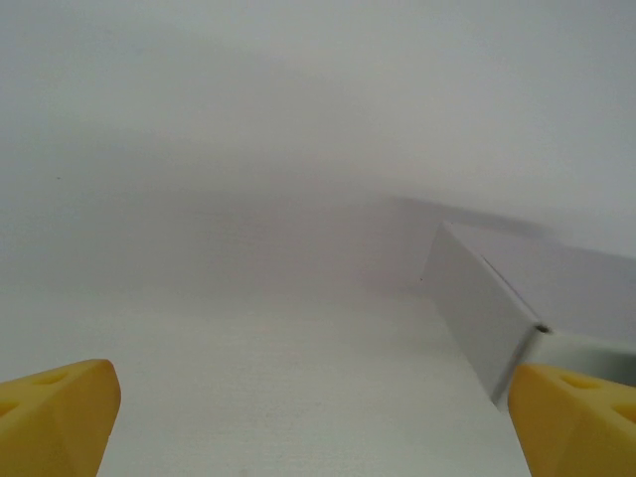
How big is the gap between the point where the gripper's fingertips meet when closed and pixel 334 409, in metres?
0.162

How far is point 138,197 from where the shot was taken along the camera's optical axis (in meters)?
0.241

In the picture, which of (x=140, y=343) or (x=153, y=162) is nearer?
(x=140, y=343)

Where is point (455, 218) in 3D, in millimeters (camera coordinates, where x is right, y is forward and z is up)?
(110, 305, 16)

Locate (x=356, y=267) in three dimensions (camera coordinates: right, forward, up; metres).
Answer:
(0.029, 0.269, -0.020)

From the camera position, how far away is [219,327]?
0.233 metres

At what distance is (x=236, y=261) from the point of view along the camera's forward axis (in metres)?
0.247

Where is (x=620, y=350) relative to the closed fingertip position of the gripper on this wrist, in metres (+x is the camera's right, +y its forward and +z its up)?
(0.112, 0.050, -0.007)

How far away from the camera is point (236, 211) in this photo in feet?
0.841

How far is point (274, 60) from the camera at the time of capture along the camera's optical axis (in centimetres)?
29.8

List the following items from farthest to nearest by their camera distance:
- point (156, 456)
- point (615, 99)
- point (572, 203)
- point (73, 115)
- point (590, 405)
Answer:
point (615, 99), point (572, 203), point (73, 115), point (156, 456), point (590, 405)

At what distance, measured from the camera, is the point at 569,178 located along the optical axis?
35.4 centimetres

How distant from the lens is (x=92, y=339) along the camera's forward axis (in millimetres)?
213

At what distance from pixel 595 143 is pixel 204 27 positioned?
374 mm

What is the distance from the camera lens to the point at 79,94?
0.816ft

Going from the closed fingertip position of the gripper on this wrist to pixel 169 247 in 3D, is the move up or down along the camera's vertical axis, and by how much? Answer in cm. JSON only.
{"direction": "up", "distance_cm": 2.9}

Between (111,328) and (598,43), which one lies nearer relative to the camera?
(111,328)

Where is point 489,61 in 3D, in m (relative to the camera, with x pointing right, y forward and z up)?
(0.167, 0.368, 0.169)

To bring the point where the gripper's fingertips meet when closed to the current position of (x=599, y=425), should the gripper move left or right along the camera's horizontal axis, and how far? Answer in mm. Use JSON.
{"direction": "right", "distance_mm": 47}

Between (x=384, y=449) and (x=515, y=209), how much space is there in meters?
0.217

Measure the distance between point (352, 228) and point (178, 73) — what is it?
16.4 centimetres

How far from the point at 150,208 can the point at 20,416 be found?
19.1 centimetres

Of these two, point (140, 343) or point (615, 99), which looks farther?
point (615, 99)

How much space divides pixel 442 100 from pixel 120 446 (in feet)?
1.114

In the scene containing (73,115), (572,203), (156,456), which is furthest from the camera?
(572,203)

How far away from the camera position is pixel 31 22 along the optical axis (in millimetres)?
253

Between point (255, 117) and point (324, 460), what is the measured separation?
229 millimetres
